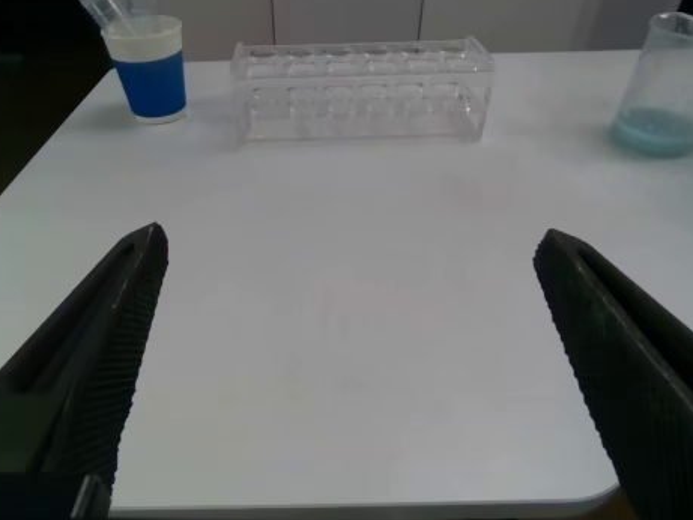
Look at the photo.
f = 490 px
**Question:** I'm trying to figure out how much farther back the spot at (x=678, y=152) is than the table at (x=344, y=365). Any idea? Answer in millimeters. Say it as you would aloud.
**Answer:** One hundred eighty-six millimetres.

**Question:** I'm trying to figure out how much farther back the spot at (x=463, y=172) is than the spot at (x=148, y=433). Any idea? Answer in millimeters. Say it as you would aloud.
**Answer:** One hundred ninety-nine millimetres.

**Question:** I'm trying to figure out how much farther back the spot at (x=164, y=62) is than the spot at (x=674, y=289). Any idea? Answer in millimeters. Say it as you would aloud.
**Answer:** One hundred thirty-two millimetres.

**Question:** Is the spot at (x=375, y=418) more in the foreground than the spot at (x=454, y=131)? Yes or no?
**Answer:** Yes.

